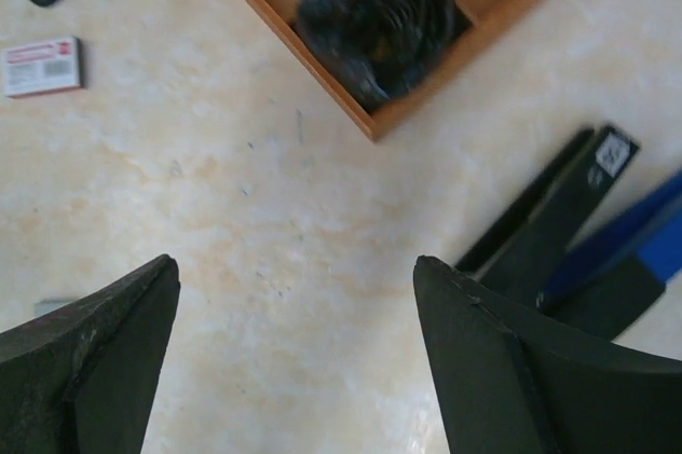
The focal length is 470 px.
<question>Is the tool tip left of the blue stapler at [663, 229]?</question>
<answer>Yep.</answer>
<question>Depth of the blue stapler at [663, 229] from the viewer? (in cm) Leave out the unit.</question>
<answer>24.3</answer>
